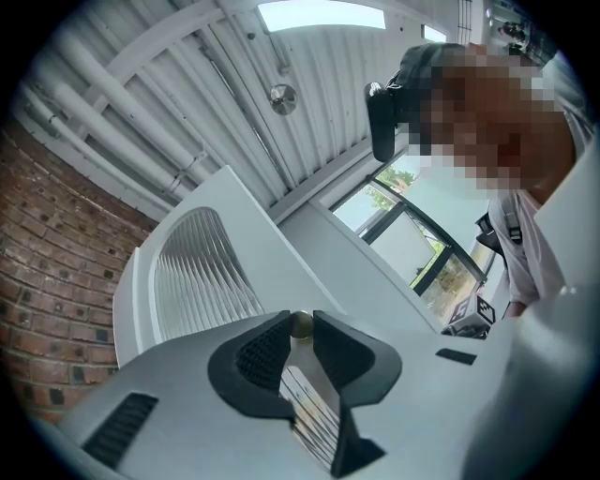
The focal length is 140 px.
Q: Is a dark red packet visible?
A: nope
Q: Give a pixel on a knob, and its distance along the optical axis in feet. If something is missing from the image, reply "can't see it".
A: (x=300, y=324), 0.4 ft
